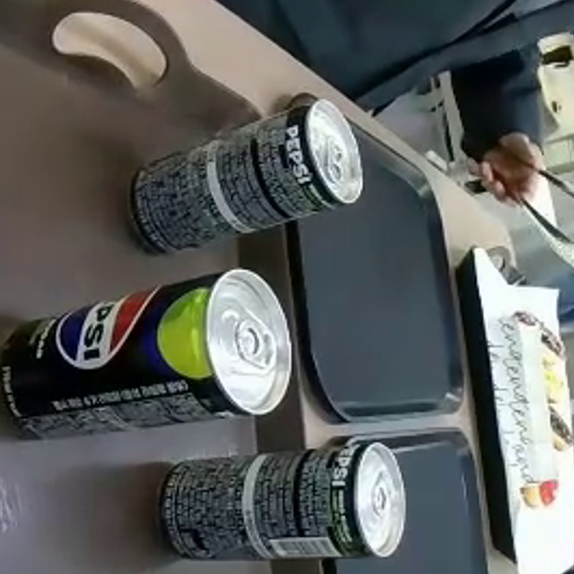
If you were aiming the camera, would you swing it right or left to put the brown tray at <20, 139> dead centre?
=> left
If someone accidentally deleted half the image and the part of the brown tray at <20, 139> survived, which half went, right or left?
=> right
